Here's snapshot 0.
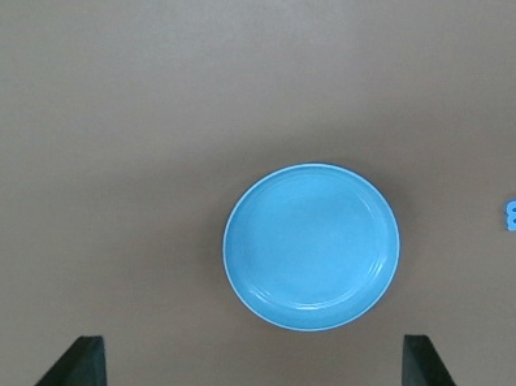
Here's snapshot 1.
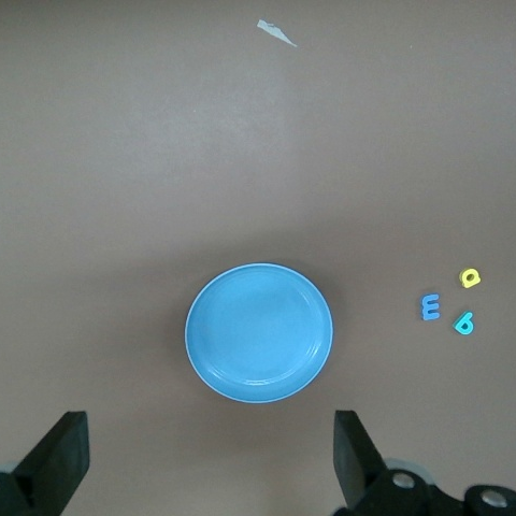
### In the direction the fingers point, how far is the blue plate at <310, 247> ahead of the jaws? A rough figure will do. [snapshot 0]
411 mm

